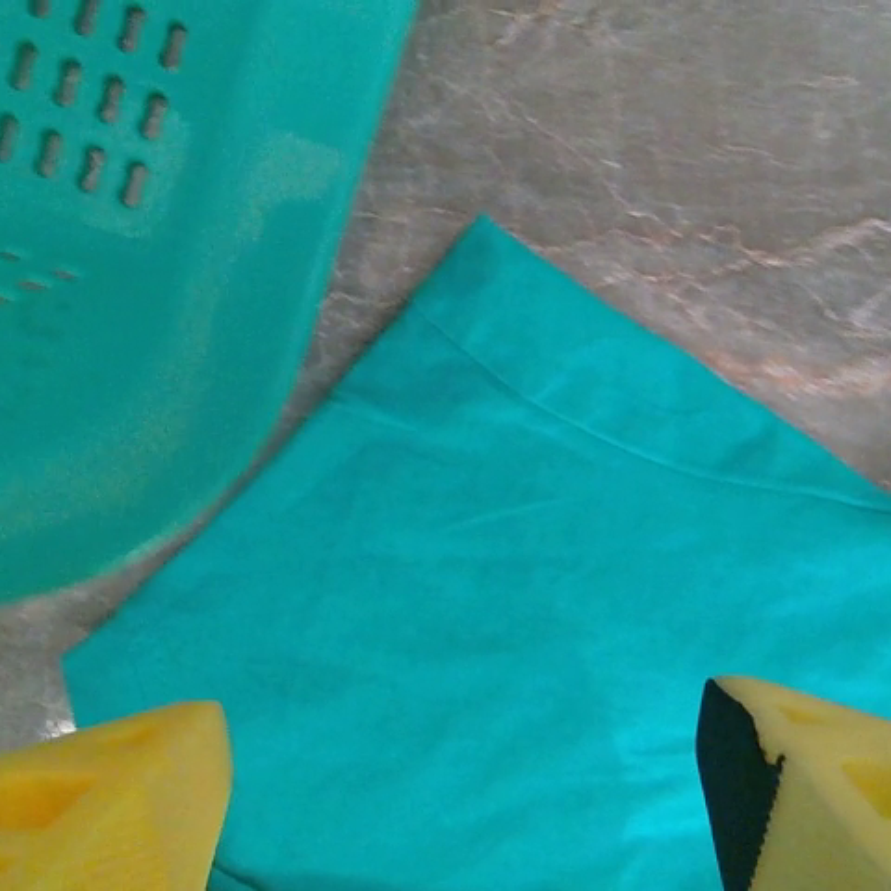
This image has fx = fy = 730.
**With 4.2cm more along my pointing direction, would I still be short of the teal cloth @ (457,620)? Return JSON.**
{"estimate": true}

